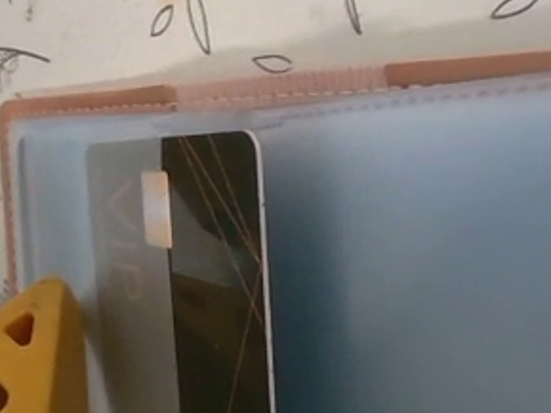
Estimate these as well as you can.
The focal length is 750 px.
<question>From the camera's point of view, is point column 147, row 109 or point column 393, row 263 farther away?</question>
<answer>point column 147, row 109</answer>
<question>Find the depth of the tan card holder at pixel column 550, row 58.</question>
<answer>87 millimetres</answer>
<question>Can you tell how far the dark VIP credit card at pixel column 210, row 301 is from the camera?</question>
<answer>99 millimetres</answer>
